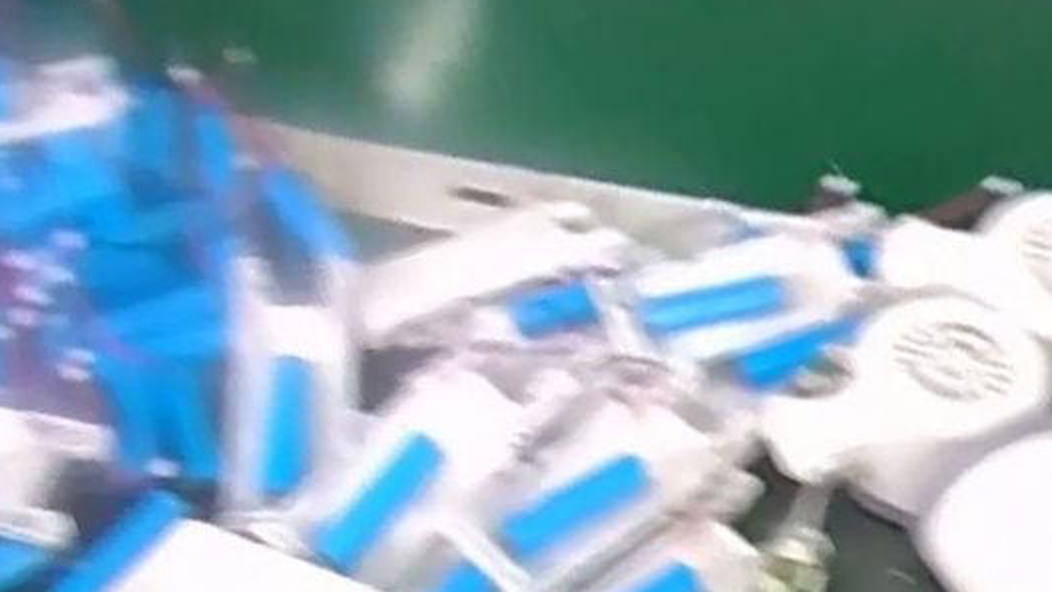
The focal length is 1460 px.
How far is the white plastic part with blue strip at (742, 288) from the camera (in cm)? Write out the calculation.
Endpoints: (635, 328), (845, 257)
Physical size ≈ 7.7 cm
Apparent size = √((845 − 635)² + (328 − 257)²) = 222 px
Distance = focal length × physical size / apparent size = 1460 × 7.7 / 222 = 50.6 cm
